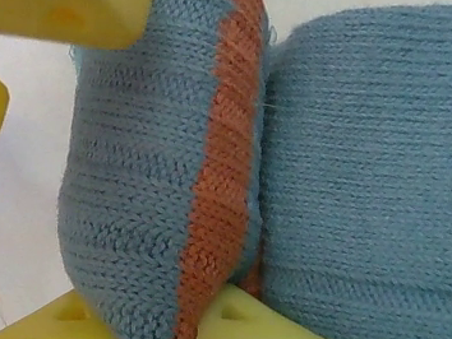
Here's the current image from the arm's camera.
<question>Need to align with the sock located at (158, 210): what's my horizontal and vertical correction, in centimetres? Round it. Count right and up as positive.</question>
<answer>(0, 3)</answer>
